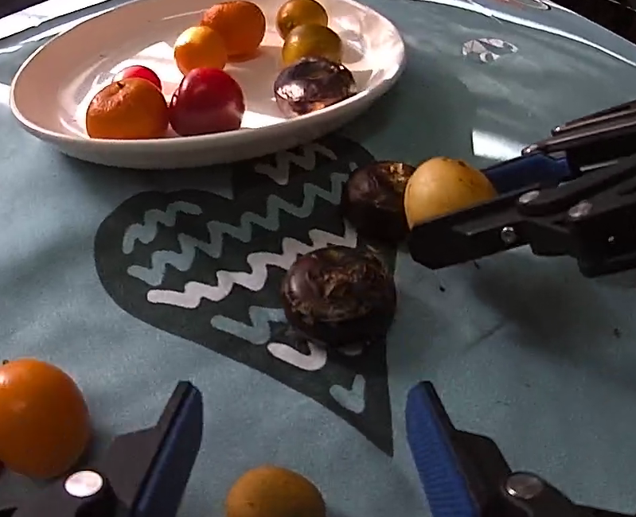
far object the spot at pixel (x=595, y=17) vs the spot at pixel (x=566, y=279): The spot at pixel (x=595, y=17).
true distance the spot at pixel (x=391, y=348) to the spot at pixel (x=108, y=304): 115 millimeters.
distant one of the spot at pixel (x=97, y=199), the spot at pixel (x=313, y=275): The spot at pixel (x=97, y=199).
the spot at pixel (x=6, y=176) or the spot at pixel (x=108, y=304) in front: The spot at pixel (x=108, y=304).
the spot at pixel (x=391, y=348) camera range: 179 millimeters.
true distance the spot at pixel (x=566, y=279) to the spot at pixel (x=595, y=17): 993 millimeters.
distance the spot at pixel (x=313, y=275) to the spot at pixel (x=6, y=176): 202 millimeters.
